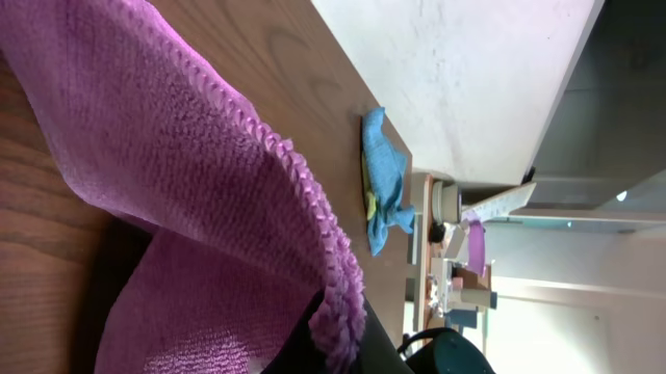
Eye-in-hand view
**Question:** What's the z-distance of point [30, 189] from the camera in centimetres? Round it. Return JSON.
**Answer:** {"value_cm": 17}

**Question:** What's the z-distance of point [459, 119] from the camera in centimetres? Round it. Return JSON.
**Answer:** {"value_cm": 87}

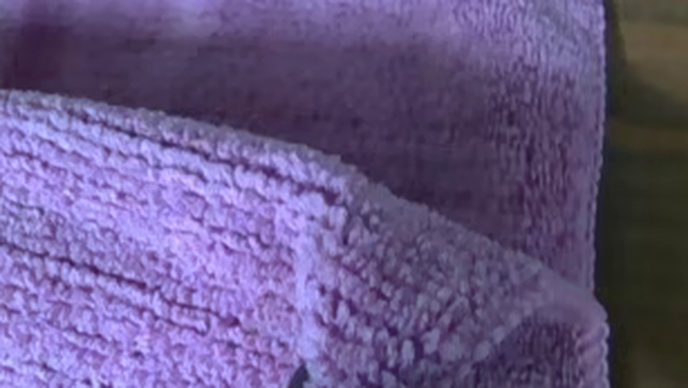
**Question:** What's the z-distance of point [178, 144] from the camera in centimetres? Round it. Return JSON.
**Answer:** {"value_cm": 13}

**Question:** What's the z-distance of point [597, 292] from the camera in centimetres? Round it. Return JSON.
**Answer:** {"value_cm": 14}

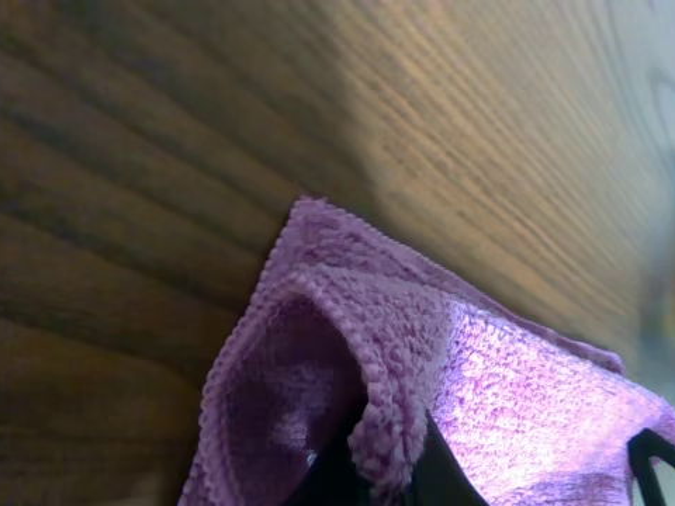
**Question:** What's the z-distance of point [111, 76] from the camera in centimetres? Round it. Return JSON.
**Answer:** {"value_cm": 9}

**Question:** What's the z-distance of point [558, 250] from the camera in centimetres? Round it. Return JSON.
**Answer:** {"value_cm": 22}

